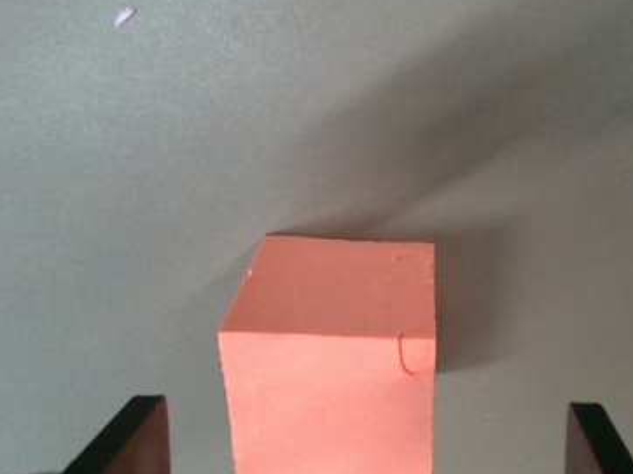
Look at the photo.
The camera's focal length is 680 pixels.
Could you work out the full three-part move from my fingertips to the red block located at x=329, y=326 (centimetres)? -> left by 1.3, up by 1.7 and forward by 3.4
